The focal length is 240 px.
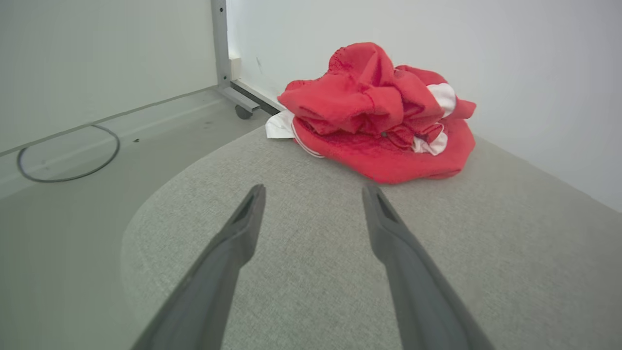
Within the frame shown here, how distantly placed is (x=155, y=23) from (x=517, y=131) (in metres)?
0.979

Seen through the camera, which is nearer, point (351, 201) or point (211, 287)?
point (211, 287)

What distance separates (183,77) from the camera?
0.785m

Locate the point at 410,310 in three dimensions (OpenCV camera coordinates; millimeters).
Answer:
(27, 34, 63)

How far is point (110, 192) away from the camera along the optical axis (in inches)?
23.88

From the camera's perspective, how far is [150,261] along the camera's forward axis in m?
0.202

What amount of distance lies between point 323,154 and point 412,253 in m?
0.198

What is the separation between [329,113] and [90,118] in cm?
77.6

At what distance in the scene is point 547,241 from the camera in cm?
25.5

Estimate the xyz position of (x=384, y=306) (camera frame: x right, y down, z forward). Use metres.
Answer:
(0.059, 0.097, 0.189)

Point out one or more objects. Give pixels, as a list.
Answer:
- dark cable [73, 179]

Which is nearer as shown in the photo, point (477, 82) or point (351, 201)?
point (351, 201)

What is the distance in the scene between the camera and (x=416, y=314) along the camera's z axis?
0.198 feet

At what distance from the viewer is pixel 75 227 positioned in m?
0.521

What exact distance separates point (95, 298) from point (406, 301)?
58.6 cm

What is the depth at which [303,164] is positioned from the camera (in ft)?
0.926

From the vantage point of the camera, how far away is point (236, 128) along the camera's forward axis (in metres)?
0.908

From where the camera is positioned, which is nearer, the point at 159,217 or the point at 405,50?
the point at 159,217
